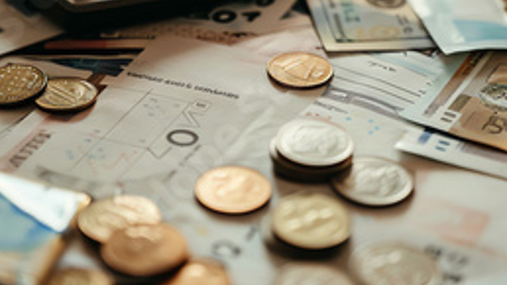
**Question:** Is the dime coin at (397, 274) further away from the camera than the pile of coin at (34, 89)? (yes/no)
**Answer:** No.

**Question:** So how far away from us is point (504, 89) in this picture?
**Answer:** Approx. 0.332 m.

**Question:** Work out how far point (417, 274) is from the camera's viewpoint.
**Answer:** Approx. 0.277 m.

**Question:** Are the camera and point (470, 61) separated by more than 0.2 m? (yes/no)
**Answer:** Yes.

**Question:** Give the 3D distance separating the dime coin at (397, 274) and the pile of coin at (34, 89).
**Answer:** Approx. 0.119 m.

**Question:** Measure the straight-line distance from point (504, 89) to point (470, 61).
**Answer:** Approx. 0.017 m.

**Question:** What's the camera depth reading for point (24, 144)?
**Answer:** Approx. 0.315 m.

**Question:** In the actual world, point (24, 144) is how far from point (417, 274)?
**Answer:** Approx. 0.111 m.

